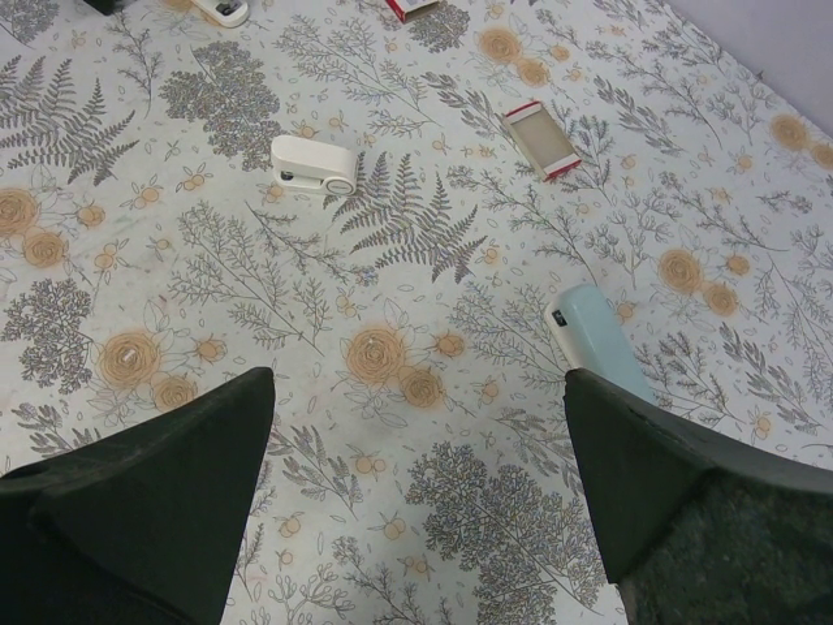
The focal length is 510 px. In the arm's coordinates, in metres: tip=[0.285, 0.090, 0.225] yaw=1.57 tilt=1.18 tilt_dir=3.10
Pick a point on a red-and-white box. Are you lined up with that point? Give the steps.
Red-and-white box: at (542, 142)
Spot straight below the gripper: (384, 439)
Gap right in the image: about 0.130 m
Gap up in the image: about 0.253 m
Image right, in the arm's axes = (cos(yaw), sin(yaw)) = (cos(1.57), sin(1.57)) = (0.001, 1.000)
Image up, in the arm's axes = (-sin(yaw), cos(yaw)) = (-1.000, 0.001)
Move = gap right * image right + gap up * image up = 0.130 * (0.001, 1.000) + 0.253 * (-1.000, 0.001) = (-0.253, 0.130) m
Goal = tip + move = (0.285, 0.090) + (-0.253, 0.130) = (0.032, 0.220) m
Distance to move = sqrt((-0.253)^2 + 0.130^2) = 0.284 m
Lined up (within 0.02 m)? 0.284 >= 0.02, so no
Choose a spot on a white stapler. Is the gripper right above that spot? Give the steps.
White stapler: at (307, 166)
Spot straight below the gripper: (384, 439)
Gap right in the image: about -0.063 m
Gap up in the image: about 0.191 m
Image right, in the arm's axes = (cos(yaw), sin(yaw)) = (cos(1.57), sin(1.57)) = (0.001, 1.000)
Image up, in the arm's axes = (-sin(yaw), cos(yaw)) = (-1.000, 0.001)
Move = gap right * image right + gap up * image up = -0.063 * (0.001, 1.000) + 0.191 * (-1.000, 0.001) = (-0.191, -0.063) m
Goal = tip + move = (0.285, 0.090) + (-0.191, -0.063) = (0.094, 0.027) m
Distance to move = sqrt((-0.191)^2 + (-0.063)^2) = 0.201 m
Lined up (within 0.02 m)? 0.201 >= 0.02, so no
